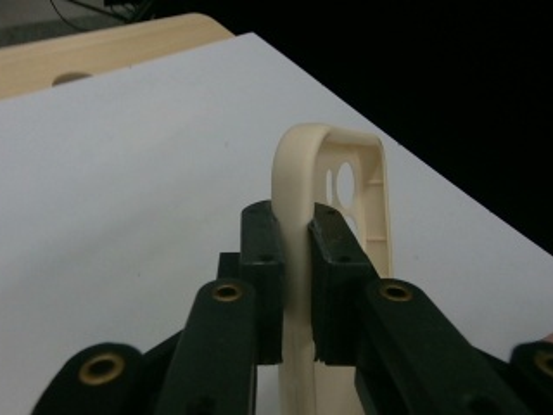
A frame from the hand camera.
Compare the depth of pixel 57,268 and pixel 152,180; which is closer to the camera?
pixel 57,268
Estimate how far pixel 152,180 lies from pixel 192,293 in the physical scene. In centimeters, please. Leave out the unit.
10.4
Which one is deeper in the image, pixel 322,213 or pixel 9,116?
pixel 9,116
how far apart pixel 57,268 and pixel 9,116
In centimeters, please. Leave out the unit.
15.1
